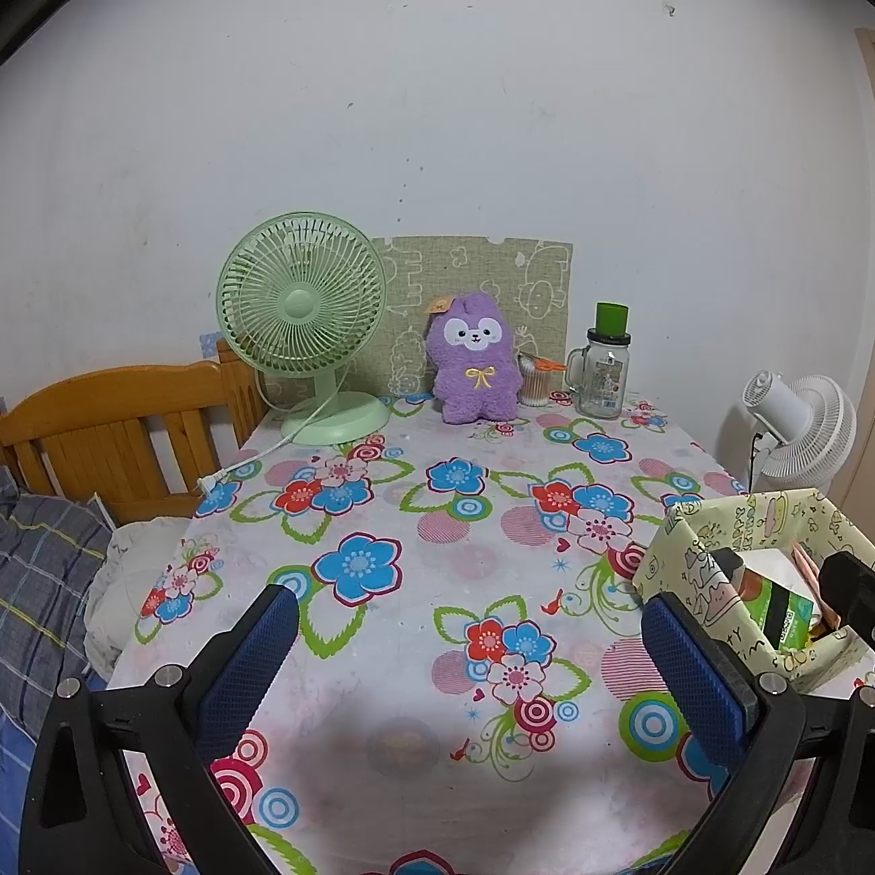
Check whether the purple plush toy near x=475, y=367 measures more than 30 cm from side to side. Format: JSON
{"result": false}
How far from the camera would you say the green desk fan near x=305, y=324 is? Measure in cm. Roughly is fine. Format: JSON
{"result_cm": 44}
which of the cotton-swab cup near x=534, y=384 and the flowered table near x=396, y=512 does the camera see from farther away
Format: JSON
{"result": "cotton-swab cup"}
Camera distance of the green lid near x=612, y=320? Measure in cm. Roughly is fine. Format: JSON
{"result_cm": 59}
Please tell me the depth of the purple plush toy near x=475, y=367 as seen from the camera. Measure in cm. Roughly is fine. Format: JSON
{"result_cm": 61}
